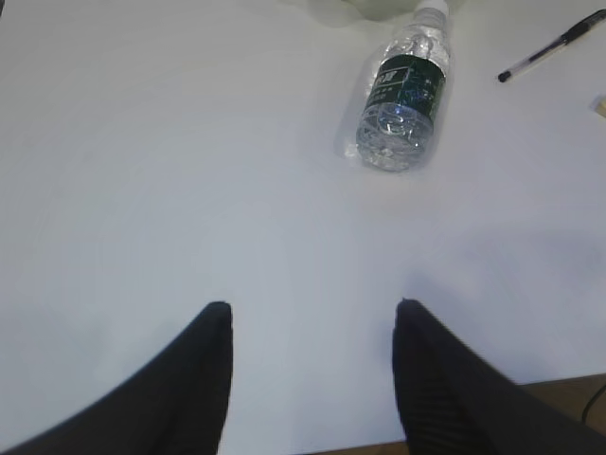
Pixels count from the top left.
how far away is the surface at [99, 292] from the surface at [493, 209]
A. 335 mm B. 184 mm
A
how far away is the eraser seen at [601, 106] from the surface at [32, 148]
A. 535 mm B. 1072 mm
A
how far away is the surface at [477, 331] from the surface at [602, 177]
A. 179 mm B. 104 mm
A
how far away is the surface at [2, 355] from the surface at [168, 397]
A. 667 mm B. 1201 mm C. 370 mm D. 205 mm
C
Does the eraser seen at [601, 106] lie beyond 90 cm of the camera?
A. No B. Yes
A
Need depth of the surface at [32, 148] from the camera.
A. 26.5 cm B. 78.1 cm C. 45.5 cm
C
